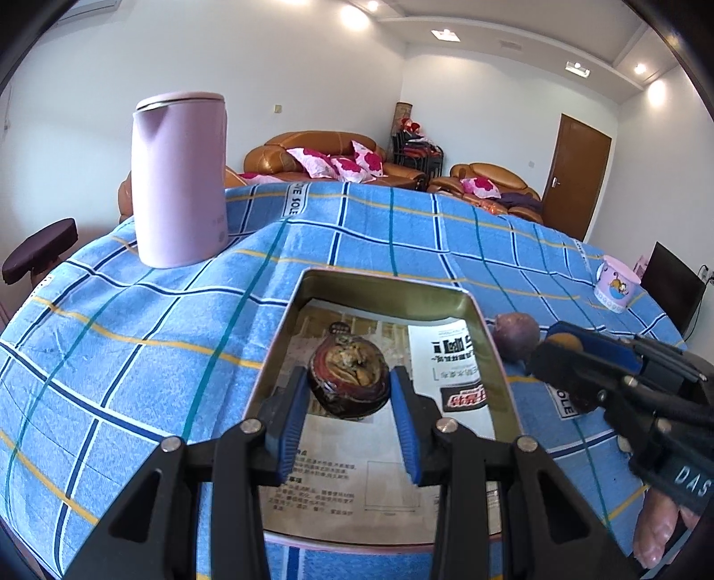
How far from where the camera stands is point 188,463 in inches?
2.40

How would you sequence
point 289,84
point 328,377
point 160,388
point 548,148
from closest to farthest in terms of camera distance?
point 328,377 < point 160,388 < point 289,84 < point 548,148

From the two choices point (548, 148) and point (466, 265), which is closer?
point (466, 265)

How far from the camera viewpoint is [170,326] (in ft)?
0.69

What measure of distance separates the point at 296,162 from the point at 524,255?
85.97 inches

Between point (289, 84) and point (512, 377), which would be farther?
point (289, 84)

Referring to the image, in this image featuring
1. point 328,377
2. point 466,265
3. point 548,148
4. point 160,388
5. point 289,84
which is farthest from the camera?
point 548,148

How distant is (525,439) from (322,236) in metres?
0.34

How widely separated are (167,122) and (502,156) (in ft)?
14.35

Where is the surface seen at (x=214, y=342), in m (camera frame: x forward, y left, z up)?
(0.201, 0.109, -0.030)

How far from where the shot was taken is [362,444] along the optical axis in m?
0.15

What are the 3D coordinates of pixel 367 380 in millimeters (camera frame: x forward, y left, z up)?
(110, -8, -31)

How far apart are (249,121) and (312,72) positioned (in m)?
0.99

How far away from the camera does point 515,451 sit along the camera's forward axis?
0.06 m

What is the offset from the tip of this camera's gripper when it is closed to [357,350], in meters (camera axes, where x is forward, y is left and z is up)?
(-0.013, -0.004, 0.016)

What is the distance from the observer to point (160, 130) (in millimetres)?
195

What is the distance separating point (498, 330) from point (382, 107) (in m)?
4.29

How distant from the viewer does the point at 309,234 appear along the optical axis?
0.35m

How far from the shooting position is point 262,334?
220mm

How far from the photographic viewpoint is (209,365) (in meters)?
0.18

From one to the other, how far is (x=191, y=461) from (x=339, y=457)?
10.3 cm

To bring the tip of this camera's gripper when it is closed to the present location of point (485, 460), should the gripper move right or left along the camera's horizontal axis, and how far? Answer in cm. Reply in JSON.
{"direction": "right", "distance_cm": 4.0}

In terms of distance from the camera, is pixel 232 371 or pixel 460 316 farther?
pixel 460 316

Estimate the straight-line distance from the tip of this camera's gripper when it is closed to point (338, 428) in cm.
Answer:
5.4

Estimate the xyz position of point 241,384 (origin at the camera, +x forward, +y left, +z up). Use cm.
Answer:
(17.8, 7.6, -5.6)

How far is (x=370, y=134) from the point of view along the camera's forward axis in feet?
11.09

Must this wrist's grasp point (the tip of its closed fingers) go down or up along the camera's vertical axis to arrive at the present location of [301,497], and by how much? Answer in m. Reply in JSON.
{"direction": "down", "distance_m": 0.071}
